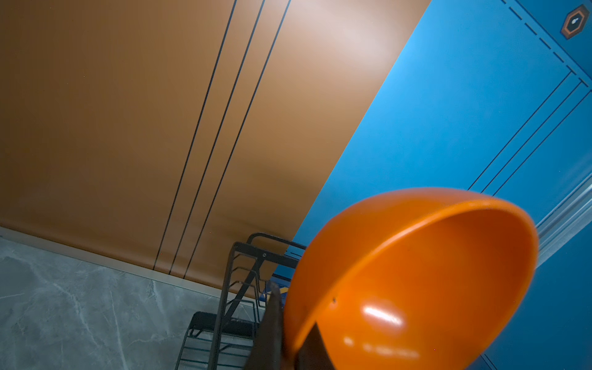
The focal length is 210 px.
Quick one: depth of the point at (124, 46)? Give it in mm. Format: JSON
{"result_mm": 326}

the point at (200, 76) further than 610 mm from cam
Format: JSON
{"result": false}

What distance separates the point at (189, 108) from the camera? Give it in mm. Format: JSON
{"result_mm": 371}

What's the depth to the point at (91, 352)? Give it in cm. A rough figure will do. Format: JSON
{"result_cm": 33}

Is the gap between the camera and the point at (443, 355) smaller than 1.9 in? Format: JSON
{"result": false}

